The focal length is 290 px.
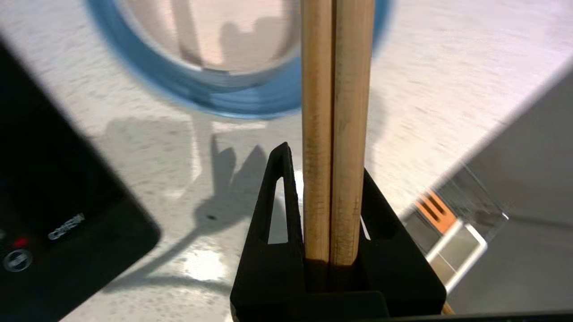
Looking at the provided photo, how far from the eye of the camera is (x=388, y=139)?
18.9 centimetres

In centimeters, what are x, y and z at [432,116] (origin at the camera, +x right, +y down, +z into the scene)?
(9.7, -3.2, 19.2)

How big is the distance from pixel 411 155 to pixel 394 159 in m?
0.012

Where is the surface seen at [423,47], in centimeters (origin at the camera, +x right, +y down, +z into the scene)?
(9.0, -7.7, 18.9)

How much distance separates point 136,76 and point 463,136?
0.214 metres

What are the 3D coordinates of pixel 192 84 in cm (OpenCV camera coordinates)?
(-5.8, -5.0, 17.9)

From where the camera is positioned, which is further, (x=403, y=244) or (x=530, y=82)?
(x=530, y=82)

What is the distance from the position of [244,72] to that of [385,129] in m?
0.098

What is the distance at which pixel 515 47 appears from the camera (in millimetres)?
198

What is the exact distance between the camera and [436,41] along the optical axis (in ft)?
0.625

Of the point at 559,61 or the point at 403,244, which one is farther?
the point at 559,61

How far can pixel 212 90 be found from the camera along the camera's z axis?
0.180 meters

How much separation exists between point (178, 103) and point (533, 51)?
0.243 metres

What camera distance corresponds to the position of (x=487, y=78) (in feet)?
0.643

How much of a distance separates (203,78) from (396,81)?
124 millimetres

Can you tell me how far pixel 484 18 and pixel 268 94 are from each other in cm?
15.5

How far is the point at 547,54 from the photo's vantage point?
0.201 meters

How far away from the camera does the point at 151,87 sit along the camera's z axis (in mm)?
178

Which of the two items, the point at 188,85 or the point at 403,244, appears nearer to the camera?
the point at 403,244

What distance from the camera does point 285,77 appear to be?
183 millimetres

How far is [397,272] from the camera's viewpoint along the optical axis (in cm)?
7.3
